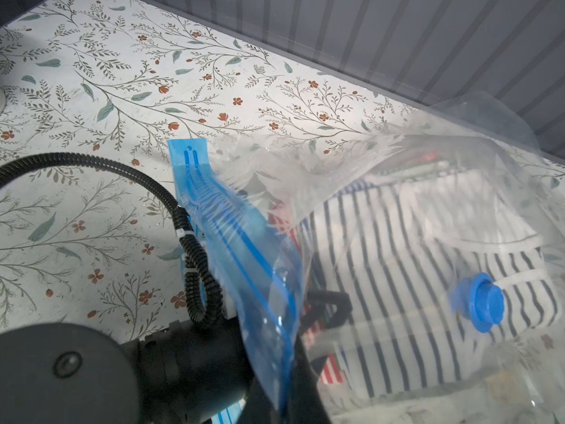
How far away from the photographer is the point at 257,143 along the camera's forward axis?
36.2 centimetres

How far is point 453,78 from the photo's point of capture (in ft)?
1.38

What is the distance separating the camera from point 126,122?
1.134 feet

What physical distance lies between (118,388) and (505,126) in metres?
0.64

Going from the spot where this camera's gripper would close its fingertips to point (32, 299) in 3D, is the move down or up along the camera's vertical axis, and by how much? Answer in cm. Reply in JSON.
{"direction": "down", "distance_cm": 3.3}

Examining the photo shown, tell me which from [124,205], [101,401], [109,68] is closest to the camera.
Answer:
[101,401]

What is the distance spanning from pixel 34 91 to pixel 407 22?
1.894 feet

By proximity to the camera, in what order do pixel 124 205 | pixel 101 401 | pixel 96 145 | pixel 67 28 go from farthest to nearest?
pixel 67 28 → pixel 96 145 → pixel 124 205 → pixel 101 401

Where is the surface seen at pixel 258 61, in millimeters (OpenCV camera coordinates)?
(-44, -261, 437)

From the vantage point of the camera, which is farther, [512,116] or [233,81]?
[512,116]

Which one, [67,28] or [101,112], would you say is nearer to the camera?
[101,112]

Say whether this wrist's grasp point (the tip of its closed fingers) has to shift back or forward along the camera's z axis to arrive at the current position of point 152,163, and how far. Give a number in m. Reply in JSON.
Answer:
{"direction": "forward", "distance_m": 0.229}

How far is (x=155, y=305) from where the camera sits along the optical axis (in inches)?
10.16

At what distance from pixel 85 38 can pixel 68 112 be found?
16.0 cm

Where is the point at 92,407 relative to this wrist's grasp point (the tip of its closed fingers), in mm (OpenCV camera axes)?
(-54, 1, -29)

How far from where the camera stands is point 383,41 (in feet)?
1.36

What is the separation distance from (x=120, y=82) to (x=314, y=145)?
1.039 feet

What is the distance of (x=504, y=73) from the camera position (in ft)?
1.27

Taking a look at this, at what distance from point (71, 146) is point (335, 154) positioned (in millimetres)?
367

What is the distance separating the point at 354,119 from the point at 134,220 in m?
0.37

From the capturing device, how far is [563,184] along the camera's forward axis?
41.7 cm

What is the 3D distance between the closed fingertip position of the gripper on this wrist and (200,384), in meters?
0.07

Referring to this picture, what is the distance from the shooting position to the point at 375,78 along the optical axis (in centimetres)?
46.9

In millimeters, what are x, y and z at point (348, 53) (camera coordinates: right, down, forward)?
(126, -283, 449)

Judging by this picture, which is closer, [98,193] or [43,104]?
[98,193]

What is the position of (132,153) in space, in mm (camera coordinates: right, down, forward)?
(-204, -75, 327)

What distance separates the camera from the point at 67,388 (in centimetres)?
6.7
